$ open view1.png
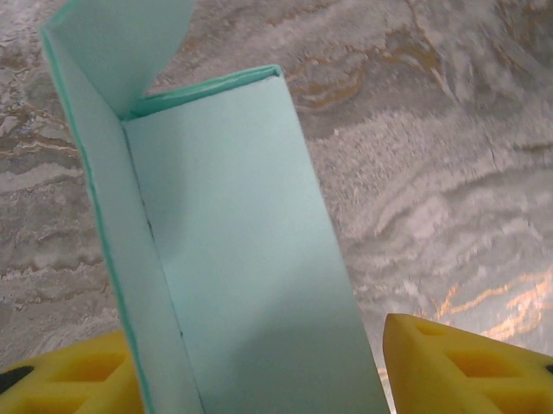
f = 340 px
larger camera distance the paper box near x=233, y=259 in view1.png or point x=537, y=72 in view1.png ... Point x=537, y=72 in view1.png
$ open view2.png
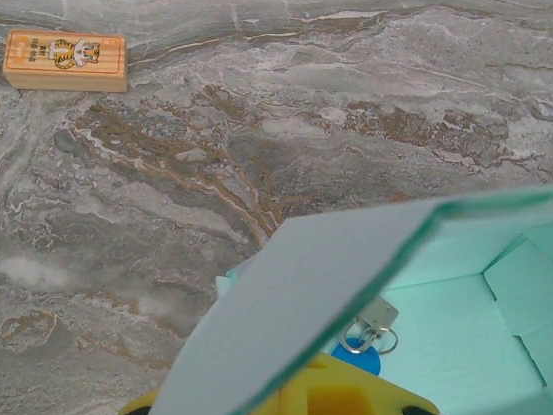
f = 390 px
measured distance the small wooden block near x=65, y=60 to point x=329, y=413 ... 22 cm
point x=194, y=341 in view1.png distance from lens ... 7 cm
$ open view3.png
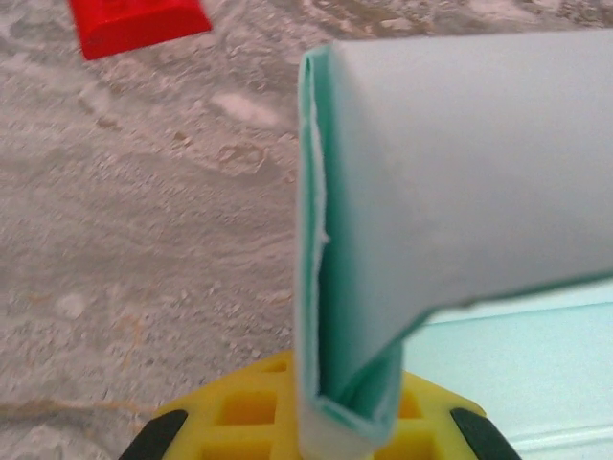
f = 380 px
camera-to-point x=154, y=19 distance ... 17 cm
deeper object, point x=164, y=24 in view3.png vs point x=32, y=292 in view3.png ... Point x=164, y=24 in view3.png
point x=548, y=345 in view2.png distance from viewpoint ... 18 cm
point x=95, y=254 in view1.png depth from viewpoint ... 19 cm
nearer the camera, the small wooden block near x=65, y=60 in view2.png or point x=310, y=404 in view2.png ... Point x=310, y=404 in view2.png
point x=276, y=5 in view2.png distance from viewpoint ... 28 cm
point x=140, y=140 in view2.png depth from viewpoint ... 22 cm
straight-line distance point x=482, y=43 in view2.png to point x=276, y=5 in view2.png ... 16 cm
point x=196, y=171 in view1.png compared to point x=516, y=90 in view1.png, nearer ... Point x=196, y=171 in view1.png
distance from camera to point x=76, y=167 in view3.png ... 17 cm
